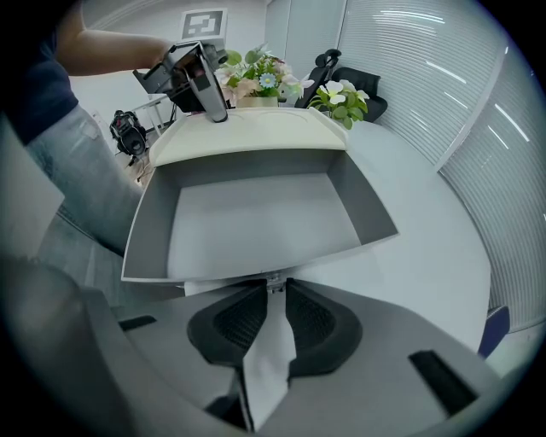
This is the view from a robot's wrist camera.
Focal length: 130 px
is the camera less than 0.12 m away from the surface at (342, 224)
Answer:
No.
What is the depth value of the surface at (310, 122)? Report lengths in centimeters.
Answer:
Maybe 17.3 cm.
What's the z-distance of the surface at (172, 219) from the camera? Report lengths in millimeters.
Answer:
I'd say 143 mm.
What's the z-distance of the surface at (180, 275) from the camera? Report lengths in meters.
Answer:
Looks like 0.112 m.
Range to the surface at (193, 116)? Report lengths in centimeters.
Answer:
The depth is 17.3 cm.
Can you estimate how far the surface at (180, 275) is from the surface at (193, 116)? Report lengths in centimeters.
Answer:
Straight line: 25.5 cm.
